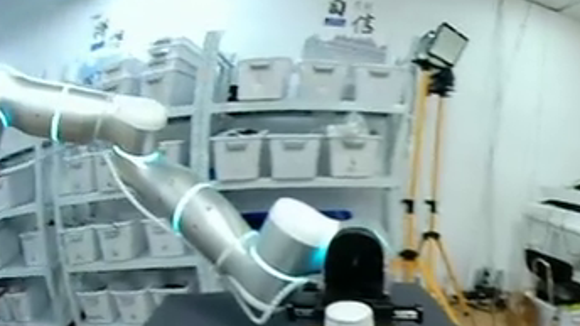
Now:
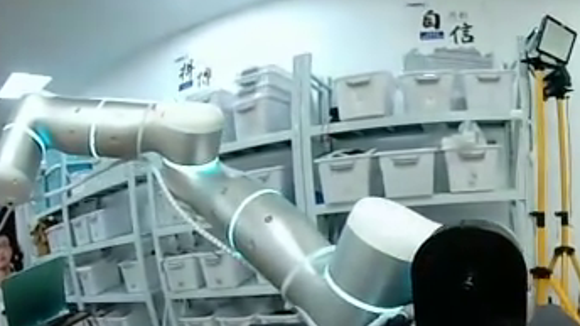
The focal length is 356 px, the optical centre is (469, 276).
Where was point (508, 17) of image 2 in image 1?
[409, 14]
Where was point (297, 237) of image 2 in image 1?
[230, 224]
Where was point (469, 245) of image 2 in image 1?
[356, 244]
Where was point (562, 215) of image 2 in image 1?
[431, 203]
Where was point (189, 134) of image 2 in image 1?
[140, 130]
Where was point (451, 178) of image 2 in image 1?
[332, 163]
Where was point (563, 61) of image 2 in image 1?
[451, 64]
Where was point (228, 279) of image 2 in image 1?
[124, 252]
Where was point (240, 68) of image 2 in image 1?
[153, 37]
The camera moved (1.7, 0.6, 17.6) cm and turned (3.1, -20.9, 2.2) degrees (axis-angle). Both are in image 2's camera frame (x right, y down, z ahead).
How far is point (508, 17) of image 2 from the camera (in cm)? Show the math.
Match in image 1: (409, 14)
Lens distortion: too large to triangulate
Depth: about 184.2 cm
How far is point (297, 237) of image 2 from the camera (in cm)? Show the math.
Match in image 1: (230, 224)
Lens distortion: too large to triangulate
Depth: about 38.5 cm
